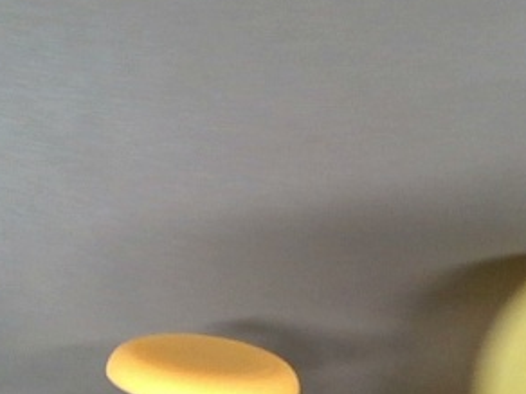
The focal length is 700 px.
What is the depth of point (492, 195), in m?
0.182
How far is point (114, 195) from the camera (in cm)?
18.7
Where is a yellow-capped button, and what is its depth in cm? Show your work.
Location: (197, 382)
Endpoints: (116, 384), (298, 384)
Apparent size = 298 − 116 = 182 px
Physical size ≈ 3.4 cm
Depth = focal length × physical size ÷ apparent size = 700 × 3.4 ÷ 182 = 13.1 cm
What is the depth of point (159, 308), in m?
0.189
